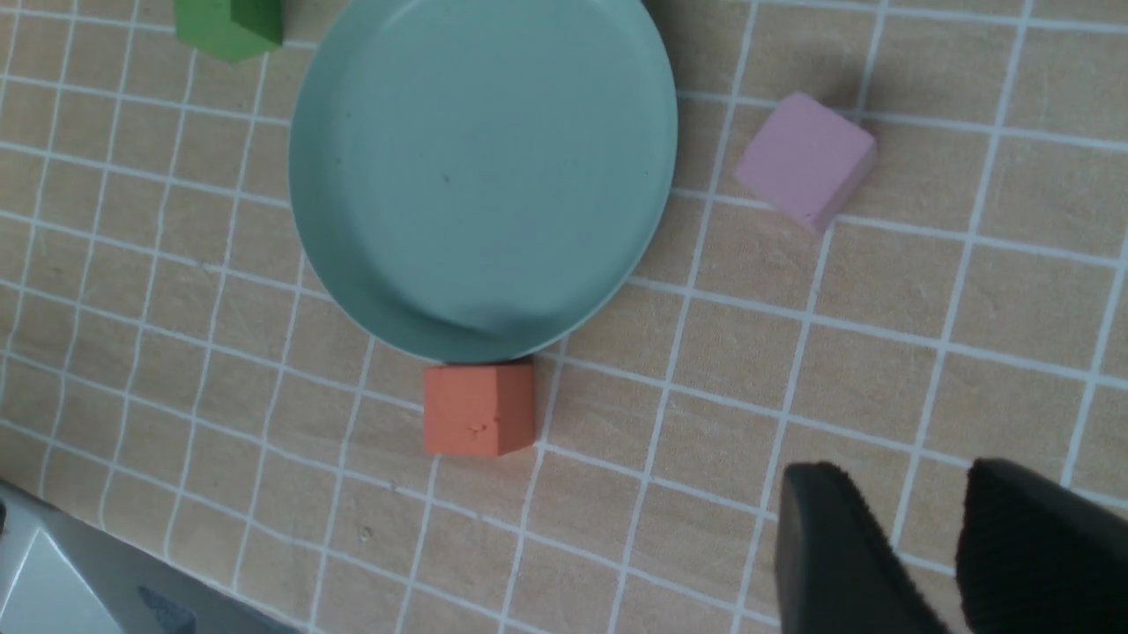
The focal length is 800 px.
**how wide would u say the coral block at pixel column 479, row 401 is
a: 5 cm
b: 1 cm
c: 2 cm**
a

**What width must the gripper clear to close on the pink block at pixel column 808, row 159?
a: 4 cm
b: 6 cm**
a

**Which lies at the greater depth: the coral block at pixel column 479, row 401 or the pink block at pixel column 808, row 159?
a: the pink block
b: the coral block**
b

